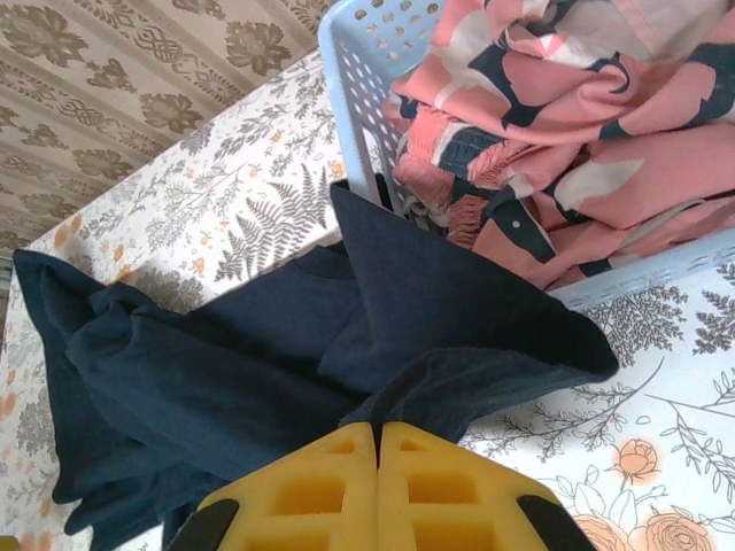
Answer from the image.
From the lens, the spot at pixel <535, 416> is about 26.4 centimeters away.
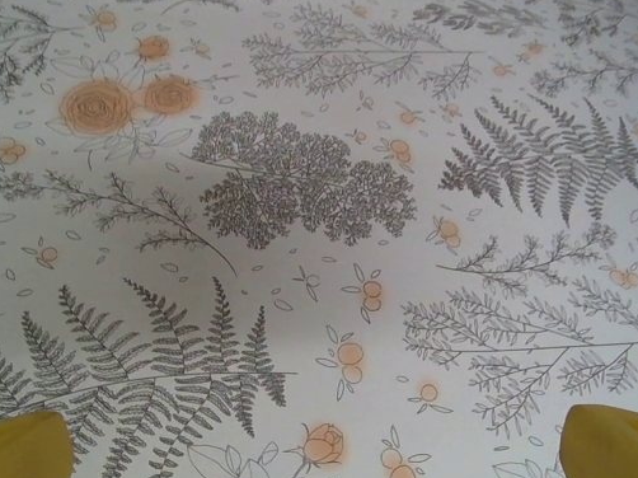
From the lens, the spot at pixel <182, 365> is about 22.7 centimeters away.
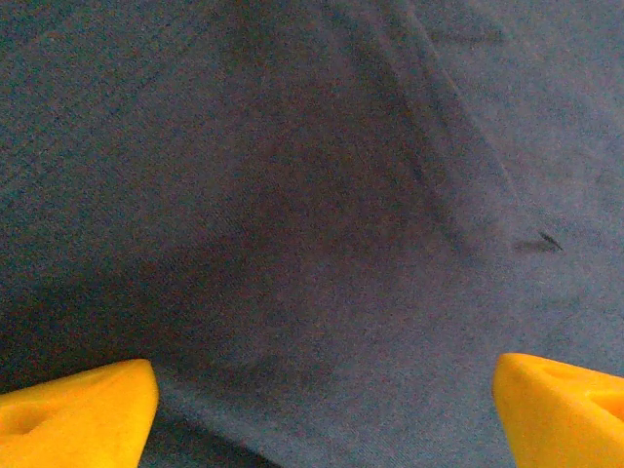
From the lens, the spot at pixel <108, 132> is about 9.7 centimeters away.
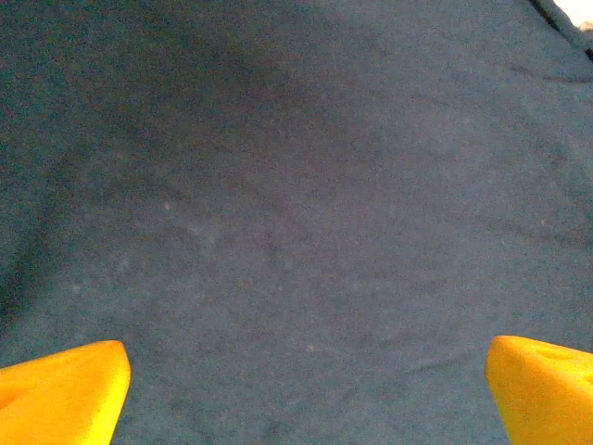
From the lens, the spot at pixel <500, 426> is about 25.0 centimeters away.
